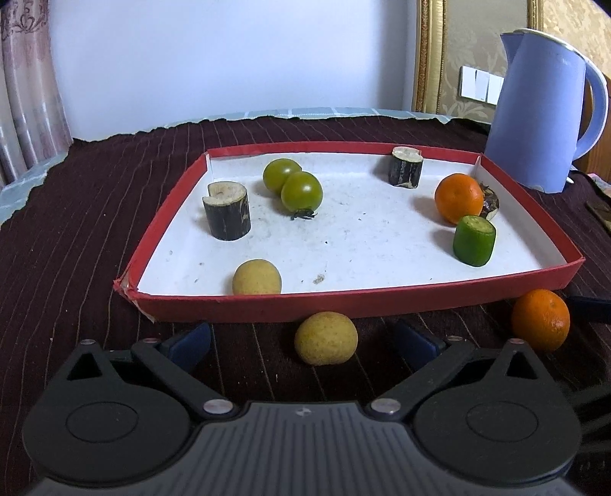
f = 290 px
<question>Report the depth value at the spot at (285, 11). A rough figure will do. Reply in plain English.</question>
<answer>The spot at (285, 11) appears at a camera distance of 57 cm.</answer>
<question>In this picture, how far from the camera is the spot at (107, 233)? A rough figure will do. Reply in plain English.</question>
<answer>The depth at the spot at (107, 233) is 23 cm.</answer>
<question>How far back from the lens is the spot at (202, 316)? A rough figure will do. Reply in plain English.</question>
<answer>The depth at the spot at (202, 316) is 14 cm.</answer>
<question>the depth at the spot at (62, 199)? A rough figure will do. Reply in plain English.</question>
<answer>The z-distance from the camera to the spot at (62, 199) is 29 cm.</answer>
